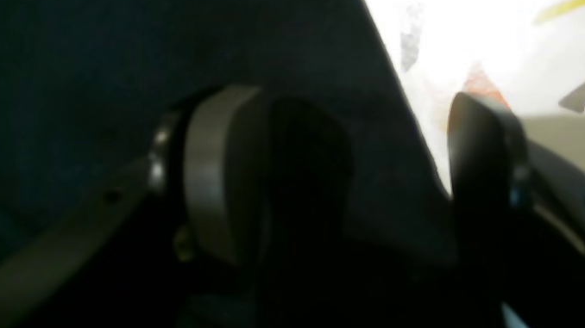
> The surface at <367, 124>: less than 6.2 cm from camera? Yes or no?
no
> Work out how far the surface at <72, 259> is from the camera's viewpoint. Round it.
About 7 cm from the camera.
> Give me the depth of the surface at <518, 24>. Round it.
Estimated at 10 cm.
> Quick check: how far is the surface at <518, 24> from the surface at <349, 27>? Round it.
About 4 cm.
> Can you tell how far the surface at <437, 222> is from the camera? Round it.
Estimated at 10 cm.
> Depth reading at the surface at <349, 27>? Round it.
About 11 cm from the camera.
> is the surface at <310, 44> further away than 4.6 cm from cam
Yes or no?
yes
> Estimate the distance between the camera and the surface at <569, 132>. Round it.
Depth: 10 cm.
